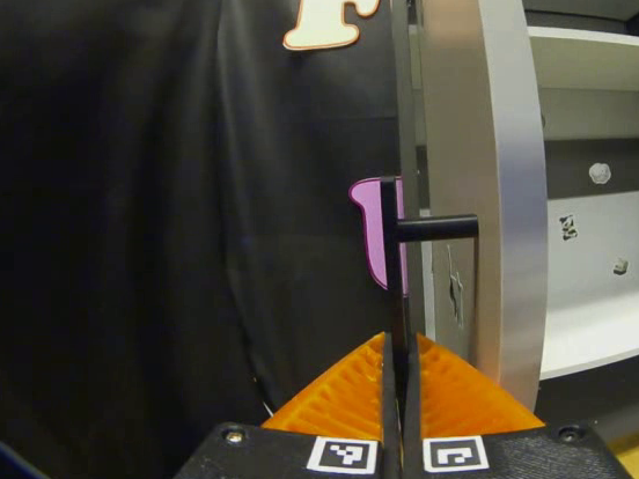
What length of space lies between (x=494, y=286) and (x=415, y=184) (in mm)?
220

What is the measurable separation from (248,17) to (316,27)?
0.173 m

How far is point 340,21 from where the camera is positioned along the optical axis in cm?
67.5

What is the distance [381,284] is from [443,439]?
712 mm

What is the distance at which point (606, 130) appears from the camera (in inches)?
19.48

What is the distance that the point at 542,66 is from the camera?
0.382 m

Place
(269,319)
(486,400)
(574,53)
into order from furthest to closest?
(269,319), (574,53), (486,400)

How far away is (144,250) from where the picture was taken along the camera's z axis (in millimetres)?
576

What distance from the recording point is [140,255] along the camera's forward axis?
1.867ft

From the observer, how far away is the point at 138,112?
52.7 cm

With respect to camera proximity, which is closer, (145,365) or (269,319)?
(145,365)

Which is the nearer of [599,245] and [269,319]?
[599,245]

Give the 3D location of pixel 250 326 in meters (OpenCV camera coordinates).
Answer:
(-0.172, 0.241, 0.867)

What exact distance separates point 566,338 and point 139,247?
2.154 ft

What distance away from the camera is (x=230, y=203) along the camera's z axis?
79.7 centimetres

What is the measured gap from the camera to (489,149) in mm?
103

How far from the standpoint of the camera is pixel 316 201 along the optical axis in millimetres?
762

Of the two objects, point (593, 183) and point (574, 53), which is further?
point (593, 183)

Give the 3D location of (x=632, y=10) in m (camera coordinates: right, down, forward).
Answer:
(0.568, -0.469, 0.370)

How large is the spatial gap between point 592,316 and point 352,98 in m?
0.644

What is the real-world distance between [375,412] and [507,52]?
0.127 metres

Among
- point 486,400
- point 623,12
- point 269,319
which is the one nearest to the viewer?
point 486,400

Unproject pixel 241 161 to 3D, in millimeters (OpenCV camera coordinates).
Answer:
(-173, -182, 771)
